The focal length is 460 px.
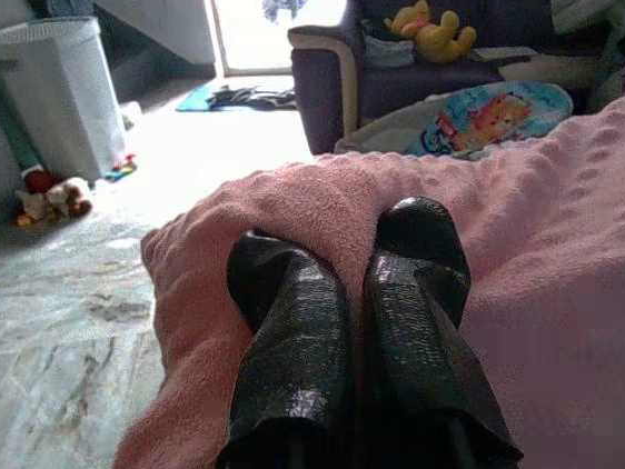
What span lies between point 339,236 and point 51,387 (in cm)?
117.2

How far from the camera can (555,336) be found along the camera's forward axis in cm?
9.4

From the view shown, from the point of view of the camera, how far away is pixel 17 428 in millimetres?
959

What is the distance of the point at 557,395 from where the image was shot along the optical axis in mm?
90

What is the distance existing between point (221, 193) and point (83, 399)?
1.059m

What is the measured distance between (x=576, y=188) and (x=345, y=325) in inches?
4.64

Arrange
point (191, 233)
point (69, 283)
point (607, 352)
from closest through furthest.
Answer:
point (607, 352)
point (191, 233)
point (69, 283)

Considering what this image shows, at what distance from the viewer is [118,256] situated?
139.2cm

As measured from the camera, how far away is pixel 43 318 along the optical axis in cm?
120.3

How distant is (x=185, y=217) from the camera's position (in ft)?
0.462

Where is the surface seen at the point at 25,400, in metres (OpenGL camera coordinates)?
(-0.645, -0.373, -1.008)

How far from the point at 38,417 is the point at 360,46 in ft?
4.574

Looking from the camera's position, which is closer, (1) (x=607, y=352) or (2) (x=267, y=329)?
(2) (x=267, y=329)

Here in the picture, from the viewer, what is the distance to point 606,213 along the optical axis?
4.87 inches

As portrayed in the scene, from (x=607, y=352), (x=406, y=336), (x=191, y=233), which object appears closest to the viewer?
(x=406, y=336)

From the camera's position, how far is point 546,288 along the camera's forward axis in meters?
0.099

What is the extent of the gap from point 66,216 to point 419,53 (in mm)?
1355

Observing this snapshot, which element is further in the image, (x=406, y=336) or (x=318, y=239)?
(x=318, y=239)

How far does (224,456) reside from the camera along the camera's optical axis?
2.28 inches

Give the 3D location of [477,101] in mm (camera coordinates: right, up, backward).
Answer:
(502, 402, -1377)

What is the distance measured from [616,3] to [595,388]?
5.116 ft

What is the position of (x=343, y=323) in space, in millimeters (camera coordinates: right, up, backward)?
(5, -13, -67)

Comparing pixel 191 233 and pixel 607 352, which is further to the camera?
pixel 191 233
